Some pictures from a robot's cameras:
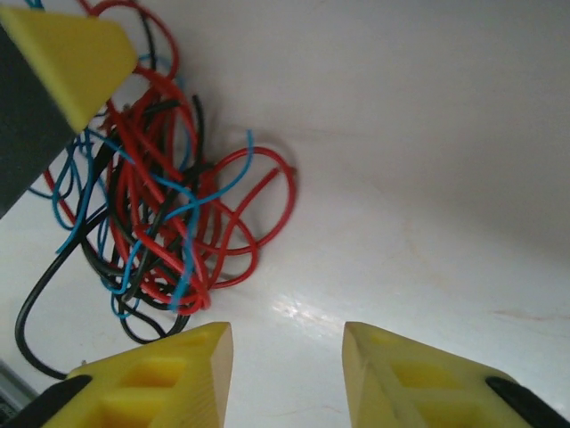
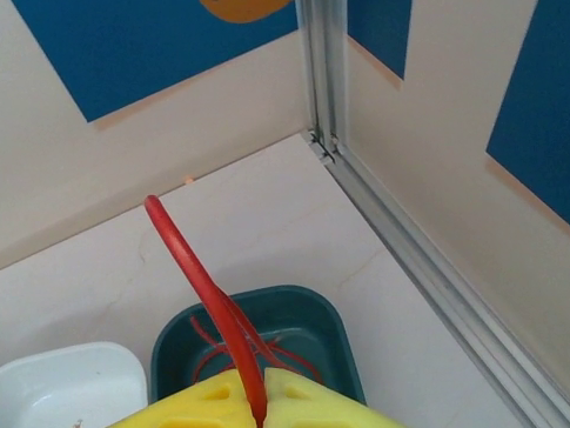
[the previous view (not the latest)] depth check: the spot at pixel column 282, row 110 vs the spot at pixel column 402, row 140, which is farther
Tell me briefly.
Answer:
The spot at pixel column 282, row 110, I'd say.
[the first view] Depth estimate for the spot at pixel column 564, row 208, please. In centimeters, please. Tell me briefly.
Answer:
I'd say 11.1 cm.
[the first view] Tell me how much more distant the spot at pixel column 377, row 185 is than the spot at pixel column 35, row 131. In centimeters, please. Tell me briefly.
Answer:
4.2 cm behind.
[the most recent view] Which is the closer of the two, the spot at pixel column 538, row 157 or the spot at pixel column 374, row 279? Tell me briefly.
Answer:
That's the spot at pixel column 538, row 157.
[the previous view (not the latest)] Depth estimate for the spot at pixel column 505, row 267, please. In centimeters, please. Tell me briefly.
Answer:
Somewhere near 12.1 cm.
